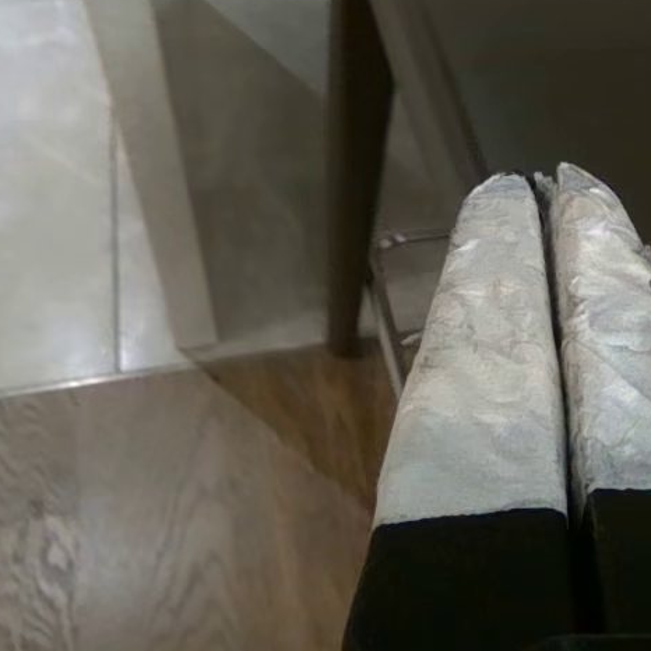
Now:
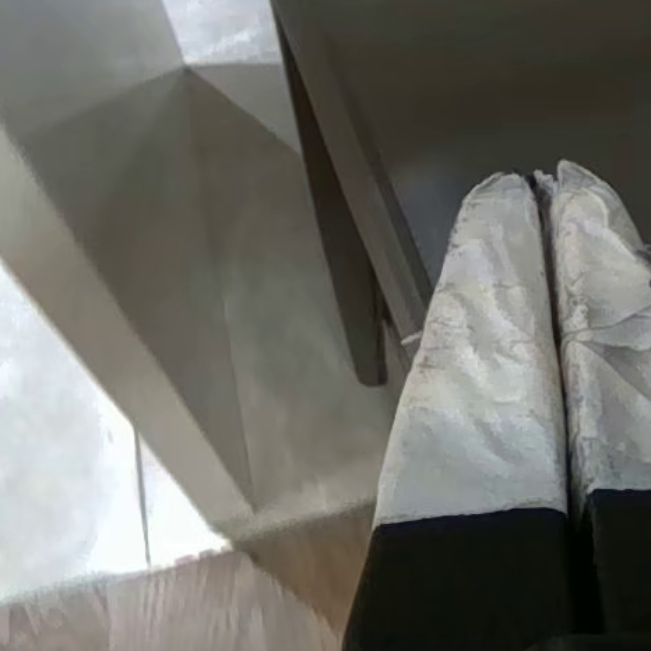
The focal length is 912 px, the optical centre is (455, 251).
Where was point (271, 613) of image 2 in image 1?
[227, 423]
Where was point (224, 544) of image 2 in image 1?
[188, 363]
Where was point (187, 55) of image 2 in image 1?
out of view
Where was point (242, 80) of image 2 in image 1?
[235, 2]
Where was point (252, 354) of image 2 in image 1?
[226, 218]
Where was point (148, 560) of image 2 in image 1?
[118, 370]
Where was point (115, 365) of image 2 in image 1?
[145, 133]
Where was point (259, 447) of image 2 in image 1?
[227, 292]
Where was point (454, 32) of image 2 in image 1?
out of view
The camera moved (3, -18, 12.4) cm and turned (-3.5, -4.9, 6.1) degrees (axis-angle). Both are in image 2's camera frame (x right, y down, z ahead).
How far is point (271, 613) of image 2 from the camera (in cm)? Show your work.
In image 1: (227, 423)
Lens distortion: small
Without the rotation = (227, 423) rotated by (3.5, 4.9, -6.1) degrees = (326, 382)
Shift in y = 382 - 613 = -231 px
Pixels from centre = 382 - 251 = 131 px
Depth = (focal length * move down - pixels from centre * move ahead) / shift = (912 * (-18) - 131 * 12.4) / (-231) = (-16416 - 1624.4) / (-231) = -18040.4 / (-231) = 78.1 cm
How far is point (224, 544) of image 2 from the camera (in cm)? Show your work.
In image 1: (188, 363)
Lens distortion: small
Without the rotation = (188, 363) rotated by (3.5, 4.9, -6.1) degrees = (282, 328)
Shift in y = 328 - 544 = -216 px
Pixels from centre = 328 - 251 = 77 px
Depth = (focal length * move down - pixels from centre * move ahead) / shift = (912 * (-18) - 77 * 12.4) / (-216) = (-16416 - 954.8) / (-216) = -17370.8 / (-216) = 80.4 cm
